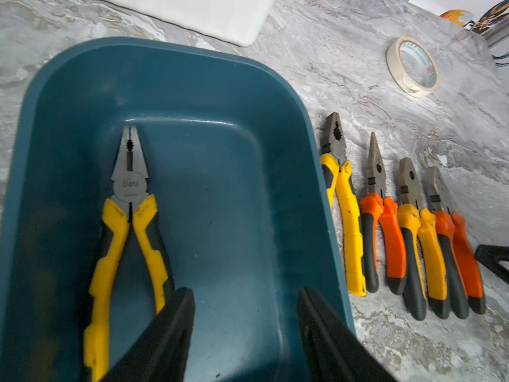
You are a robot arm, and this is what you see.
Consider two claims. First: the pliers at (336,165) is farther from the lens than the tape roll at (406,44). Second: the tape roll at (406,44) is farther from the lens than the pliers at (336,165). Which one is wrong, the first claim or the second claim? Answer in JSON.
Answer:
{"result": "the first claim"}
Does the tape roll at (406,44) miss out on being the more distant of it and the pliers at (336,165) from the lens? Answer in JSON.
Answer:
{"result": "no"}
